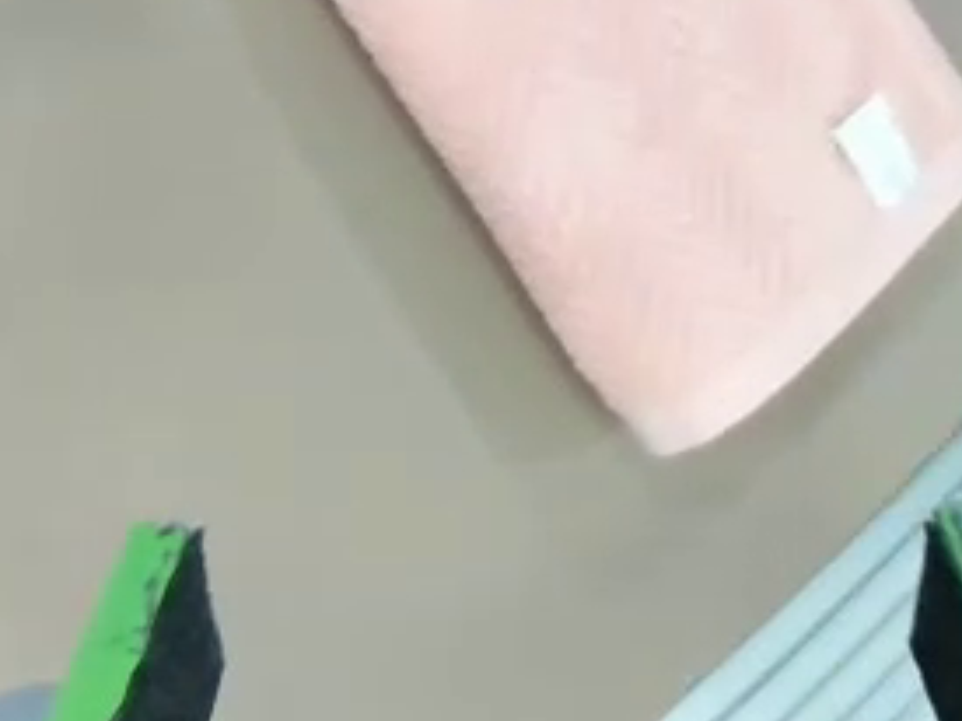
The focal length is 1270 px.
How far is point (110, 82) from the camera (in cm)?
41.5
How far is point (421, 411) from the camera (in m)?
0.452
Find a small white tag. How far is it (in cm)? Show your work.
Pixel: (872, 138)
Edges: (855, 108), (902, 202)
Size in pixels = √((902 - 855)² + (202 - 108)²) = 105 px
True size ≈ 4.1 cm
Distance = focal length · true size / size in pixels = 1270 · 4.1 / 105 = 49.6 cm
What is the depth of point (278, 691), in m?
0.420
